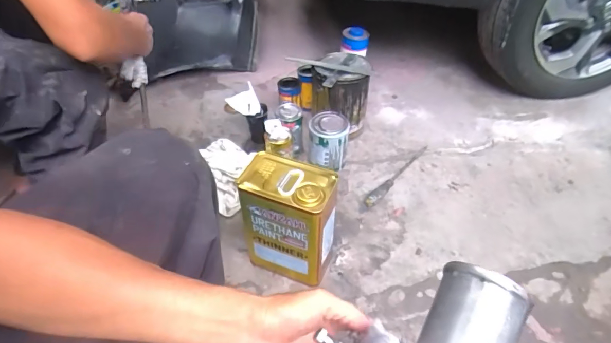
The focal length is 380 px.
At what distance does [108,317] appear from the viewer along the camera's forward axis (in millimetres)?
316

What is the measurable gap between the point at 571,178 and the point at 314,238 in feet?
2.578

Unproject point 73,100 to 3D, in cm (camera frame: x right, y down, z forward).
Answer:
(-39.0, -12.0, 64.1)

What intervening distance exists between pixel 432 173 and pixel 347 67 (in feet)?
1.205

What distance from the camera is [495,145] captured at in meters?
1.108

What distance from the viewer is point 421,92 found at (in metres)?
1.272

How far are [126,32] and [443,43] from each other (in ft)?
3.885

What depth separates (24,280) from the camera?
0.292 metres

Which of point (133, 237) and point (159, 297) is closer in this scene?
point (159, 297)

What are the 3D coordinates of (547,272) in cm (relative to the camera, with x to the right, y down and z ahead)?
(52.2, 21.9, 82.4)

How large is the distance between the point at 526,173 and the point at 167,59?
1148 mm

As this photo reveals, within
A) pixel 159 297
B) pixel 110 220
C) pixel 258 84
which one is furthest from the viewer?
pixel 258 84

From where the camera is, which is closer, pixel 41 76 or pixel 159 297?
pixel 159 297

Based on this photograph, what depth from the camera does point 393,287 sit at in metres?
0.802

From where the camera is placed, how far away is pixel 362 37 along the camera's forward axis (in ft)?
3.853

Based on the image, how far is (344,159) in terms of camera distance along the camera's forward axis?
1.050 metres

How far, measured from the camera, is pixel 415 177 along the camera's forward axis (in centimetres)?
102.1

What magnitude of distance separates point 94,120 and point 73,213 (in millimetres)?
366

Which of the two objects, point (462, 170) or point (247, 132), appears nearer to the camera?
point (462, 170)

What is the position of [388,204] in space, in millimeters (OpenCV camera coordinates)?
(207, 83, 956)

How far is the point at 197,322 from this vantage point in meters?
0.338

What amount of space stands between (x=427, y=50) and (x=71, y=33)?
123.3 cm

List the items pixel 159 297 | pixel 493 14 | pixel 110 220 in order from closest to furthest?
pixel 159 297 → pixel 110 220 → pixel 493 14
